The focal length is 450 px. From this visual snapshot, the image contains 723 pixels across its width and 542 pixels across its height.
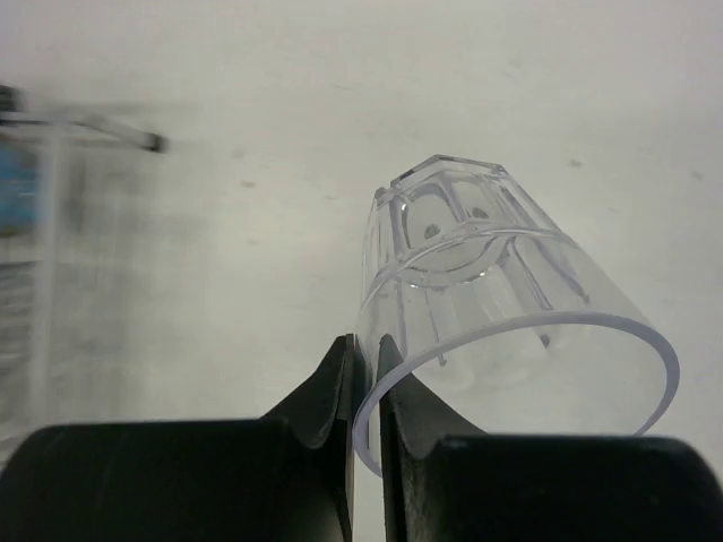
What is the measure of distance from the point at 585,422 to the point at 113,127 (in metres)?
0.399

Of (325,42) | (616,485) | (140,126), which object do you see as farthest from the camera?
(140,126)

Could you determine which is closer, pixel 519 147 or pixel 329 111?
pixel 519 147

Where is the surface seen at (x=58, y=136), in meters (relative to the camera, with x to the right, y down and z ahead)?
(-0.197, -0.087, 0.290)

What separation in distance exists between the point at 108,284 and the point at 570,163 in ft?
1.280

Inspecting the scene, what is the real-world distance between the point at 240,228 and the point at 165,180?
81mm

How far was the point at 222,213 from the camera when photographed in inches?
14.48

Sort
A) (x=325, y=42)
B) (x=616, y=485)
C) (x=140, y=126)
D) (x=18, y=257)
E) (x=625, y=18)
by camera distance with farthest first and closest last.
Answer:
(x=18, y=257) > (x=140, y=126) > (x=325, y=42) > (x=625, y=18) > (x=616, y=485)

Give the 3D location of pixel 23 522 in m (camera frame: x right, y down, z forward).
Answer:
(-0.023, 0.017, 0.030)

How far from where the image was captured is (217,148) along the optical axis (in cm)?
36.7

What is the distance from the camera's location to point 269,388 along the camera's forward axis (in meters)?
0.361

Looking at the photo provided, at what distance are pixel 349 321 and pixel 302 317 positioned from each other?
0.124 feet

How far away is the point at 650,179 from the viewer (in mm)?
291

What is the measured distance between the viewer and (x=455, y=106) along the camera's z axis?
0.321 meters

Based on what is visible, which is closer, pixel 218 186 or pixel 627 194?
pixel 627 194

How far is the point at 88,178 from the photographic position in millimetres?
396

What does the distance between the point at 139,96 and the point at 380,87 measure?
211 millimetres

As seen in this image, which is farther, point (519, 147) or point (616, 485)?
point (519, 147)

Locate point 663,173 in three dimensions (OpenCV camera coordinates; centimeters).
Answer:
(20.1, -6.5, 29.0)

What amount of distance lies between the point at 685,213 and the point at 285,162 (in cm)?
28.5

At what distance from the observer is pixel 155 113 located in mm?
380

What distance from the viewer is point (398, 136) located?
0.331 m

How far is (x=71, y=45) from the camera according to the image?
400 mm
